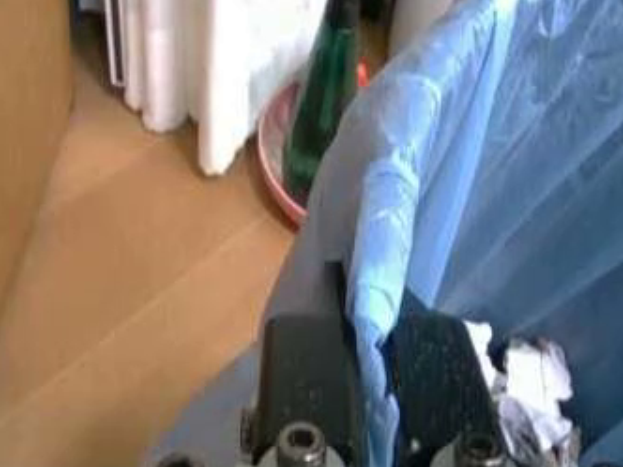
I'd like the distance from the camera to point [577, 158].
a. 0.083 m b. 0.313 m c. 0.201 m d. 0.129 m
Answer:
c. 0.201 m
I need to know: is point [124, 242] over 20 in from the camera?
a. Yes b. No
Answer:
a. Yes
